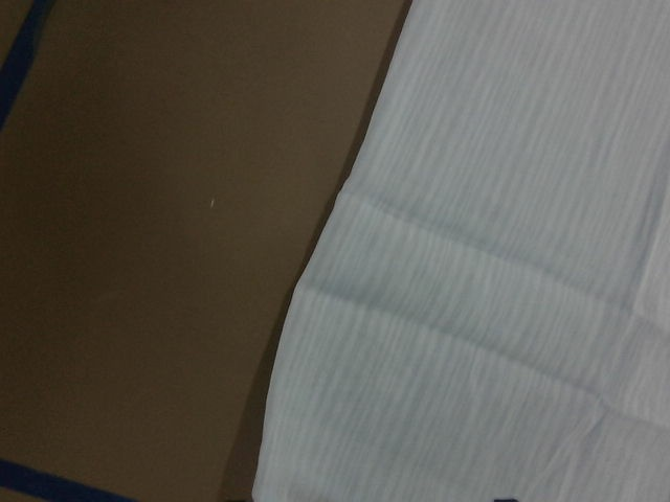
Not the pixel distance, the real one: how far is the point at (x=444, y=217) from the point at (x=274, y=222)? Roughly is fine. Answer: From the point at (x=444, y=217) to the point at (x=274, y=222) it is 75 mm.
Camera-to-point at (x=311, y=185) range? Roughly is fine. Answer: The scene depth at the point at (x=311, y=185) is 208 mm.
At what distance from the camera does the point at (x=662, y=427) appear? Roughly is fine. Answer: The scene depth at the point at (x=662, y=427) is 223 mm.
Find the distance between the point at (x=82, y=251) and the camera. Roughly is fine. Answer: The distance from the camera to the point at (x=82, y=251) comes out to 193 mm.
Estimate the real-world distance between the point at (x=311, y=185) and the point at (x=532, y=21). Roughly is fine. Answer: Straight-line distance, the point at (x=311, y=185) to the point at (x=532, y=21): 130 mm.
